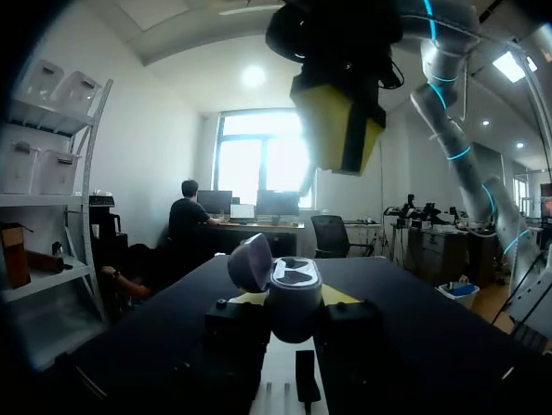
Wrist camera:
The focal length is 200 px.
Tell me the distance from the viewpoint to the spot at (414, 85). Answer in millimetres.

1753

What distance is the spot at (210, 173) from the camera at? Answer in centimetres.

313.9

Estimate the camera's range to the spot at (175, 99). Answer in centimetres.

227.8

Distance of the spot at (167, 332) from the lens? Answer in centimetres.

22.9

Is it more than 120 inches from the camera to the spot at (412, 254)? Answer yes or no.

no

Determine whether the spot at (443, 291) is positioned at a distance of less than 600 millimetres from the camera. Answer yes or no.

no

